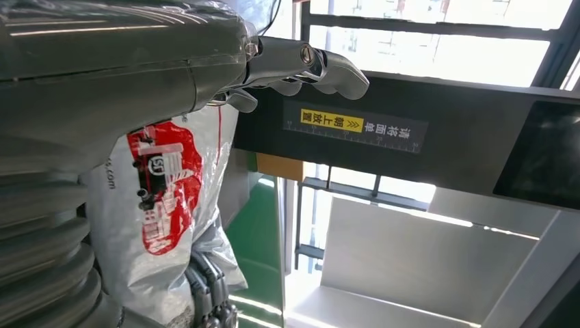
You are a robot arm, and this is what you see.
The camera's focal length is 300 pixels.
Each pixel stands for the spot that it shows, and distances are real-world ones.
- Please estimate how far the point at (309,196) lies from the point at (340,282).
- 0.71 metres
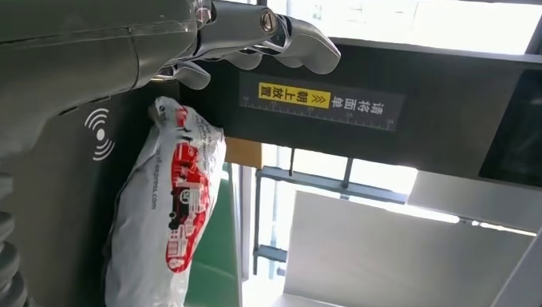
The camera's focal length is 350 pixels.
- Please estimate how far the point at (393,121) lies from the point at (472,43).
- 1.75 metres
